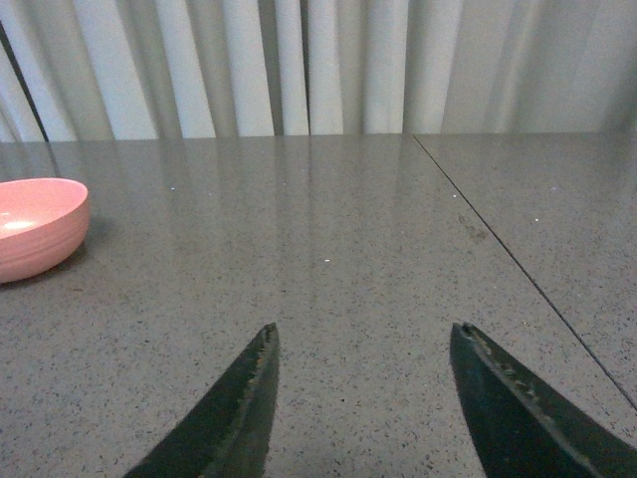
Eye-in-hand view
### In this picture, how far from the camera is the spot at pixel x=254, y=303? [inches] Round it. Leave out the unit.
12

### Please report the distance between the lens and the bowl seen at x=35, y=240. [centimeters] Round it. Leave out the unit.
30

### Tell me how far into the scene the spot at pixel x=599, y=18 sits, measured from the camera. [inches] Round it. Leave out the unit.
26

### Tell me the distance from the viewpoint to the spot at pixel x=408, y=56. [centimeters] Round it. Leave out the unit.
69

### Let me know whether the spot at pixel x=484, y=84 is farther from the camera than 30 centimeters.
Yes

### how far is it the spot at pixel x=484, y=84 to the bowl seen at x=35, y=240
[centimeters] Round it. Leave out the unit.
72

